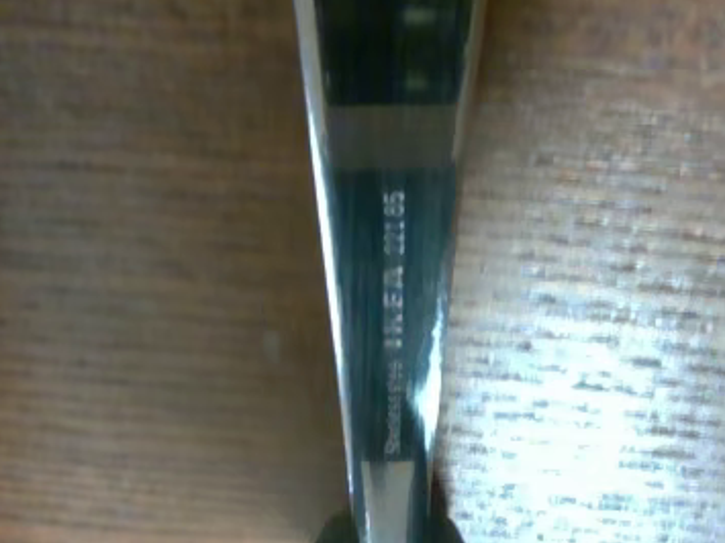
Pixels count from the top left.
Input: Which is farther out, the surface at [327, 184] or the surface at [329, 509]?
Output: The surface at [329, 509].
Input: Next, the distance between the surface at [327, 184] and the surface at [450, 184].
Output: ~1.3 centimetres.
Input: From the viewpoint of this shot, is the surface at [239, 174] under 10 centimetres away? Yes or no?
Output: Yes.
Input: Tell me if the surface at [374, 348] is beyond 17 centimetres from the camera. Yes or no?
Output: No.
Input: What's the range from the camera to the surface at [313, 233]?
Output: ~7.5 centimetres.
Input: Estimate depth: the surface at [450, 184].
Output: ~6.9 centimetres.
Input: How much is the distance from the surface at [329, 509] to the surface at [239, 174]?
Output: ~5.0 centimetres.
